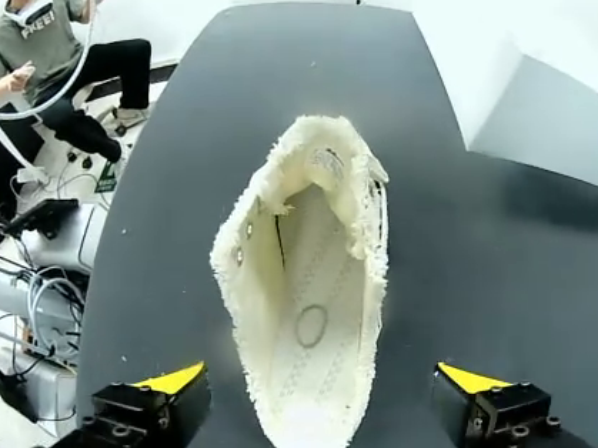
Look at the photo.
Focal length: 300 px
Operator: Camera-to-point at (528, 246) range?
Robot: It's roughly 9.3 inches from the lens.
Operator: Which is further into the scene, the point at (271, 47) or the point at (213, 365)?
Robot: The farther one is the point at (271, 47).
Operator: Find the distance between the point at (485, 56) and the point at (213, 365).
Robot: That's roughly 14.9 inches.
